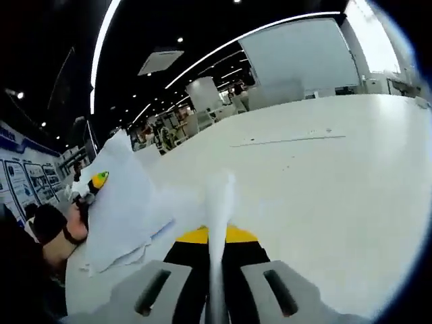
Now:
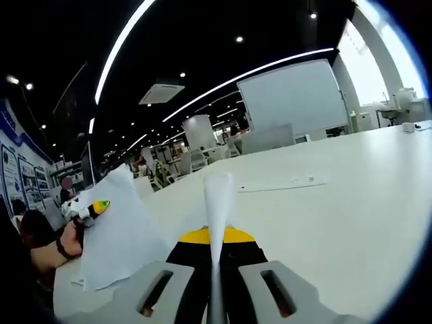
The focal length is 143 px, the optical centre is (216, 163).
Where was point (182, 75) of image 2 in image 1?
[180, 40]
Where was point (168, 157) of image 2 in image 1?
[175, 123]
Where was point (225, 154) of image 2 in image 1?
[232, 113]
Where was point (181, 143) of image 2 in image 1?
[187, 107]
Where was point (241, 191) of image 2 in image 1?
[251, 143]
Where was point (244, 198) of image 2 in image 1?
[253, 152]
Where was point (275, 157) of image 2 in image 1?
[284, 111]
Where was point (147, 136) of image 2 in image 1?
[151, 105]
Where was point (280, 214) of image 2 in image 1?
[296, 168]
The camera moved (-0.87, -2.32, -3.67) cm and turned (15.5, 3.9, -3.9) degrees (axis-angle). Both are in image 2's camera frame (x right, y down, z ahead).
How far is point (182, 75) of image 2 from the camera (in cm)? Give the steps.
Same point in image 1: (180, 40)
Lens distortion: too large to triangulate
Estimated depth ≈ 281.2 cm
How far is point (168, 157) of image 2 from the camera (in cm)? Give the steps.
Same point in image 1: (175, 123)
Lens distortion: small
Without the rotation = (175, 123) rotated by (-15.5, -3.9, 3.9) degrees = (168, 159)
Parallax in y = 159 − 157 = 2 px, too small to triangulate
Estimated depth ≈ 504.2 cm
